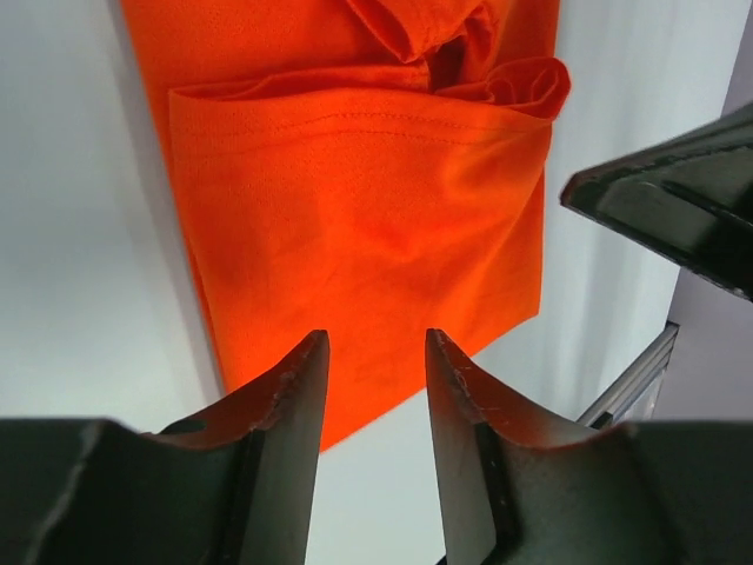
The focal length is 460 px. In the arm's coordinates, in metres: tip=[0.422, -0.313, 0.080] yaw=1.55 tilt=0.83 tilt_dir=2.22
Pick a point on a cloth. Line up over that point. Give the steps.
Cloth: pixel (357, 144)
Going straight down, the gripper lands at: (292, 287)
Error right in the image ≈ 0.030 m
Error up in the image ≈ 0.054 m
Image right, in the arm's axes = (cos(yaw), sin(yaw)) = (cos(1.55), sin(1.55)) = (0.021, 1.000)
Image up, in the arm's axes = (-sin(yaw), cos(yaw)) = (-1.000, 0.021)
Move = error right × image right + error up × image up = 0.030 × (0.021, 1.000) + 0.054 × (-1.000, 0.021) = (-0.053, 0.031) m
New position = tip + move = (0.422, -0.313) + (-0.053, 0.031) = (0.369, -0.282) m
Length of the move = √((-0.053)² + 0.031²) = 0.061 m
Lined up already (within 0.02 m)? 0.061 ≥ 0.02, so no
